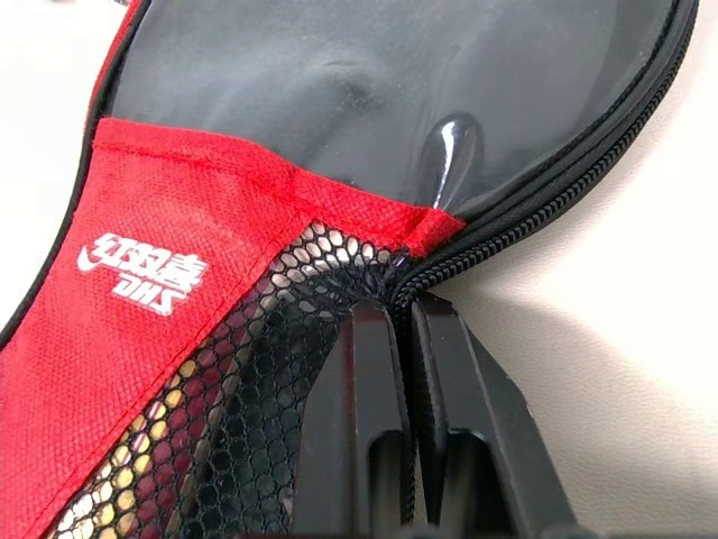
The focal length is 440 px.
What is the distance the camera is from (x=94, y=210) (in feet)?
0.400

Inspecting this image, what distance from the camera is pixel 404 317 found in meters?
0.087

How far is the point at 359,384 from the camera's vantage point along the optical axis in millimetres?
64

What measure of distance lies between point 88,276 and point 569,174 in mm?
115

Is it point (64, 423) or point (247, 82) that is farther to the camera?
point (247, 82)

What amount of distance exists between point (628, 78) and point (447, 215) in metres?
0.047

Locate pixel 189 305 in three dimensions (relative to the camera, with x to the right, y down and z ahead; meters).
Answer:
(-0.036, 0.007, 0.096)

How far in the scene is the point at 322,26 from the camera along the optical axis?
0.405ft

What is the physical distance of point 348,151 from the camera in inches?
4.28

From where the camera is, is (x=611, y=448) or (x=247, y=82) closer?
(x=611, y=448)

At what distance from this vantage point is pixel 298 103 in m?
0.118

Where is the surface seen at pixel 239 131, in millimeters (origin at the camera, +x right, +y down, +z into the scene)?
(-31, -39, 121)

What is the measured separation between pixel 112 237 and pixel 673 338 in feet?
0.423

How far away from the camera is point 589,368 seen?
8.8 cm

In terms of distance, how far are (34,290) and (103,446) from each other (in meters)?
0.075

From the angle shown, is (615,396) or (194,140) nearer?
(615,396)

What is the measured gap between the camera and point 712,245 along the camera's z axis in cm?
9.0
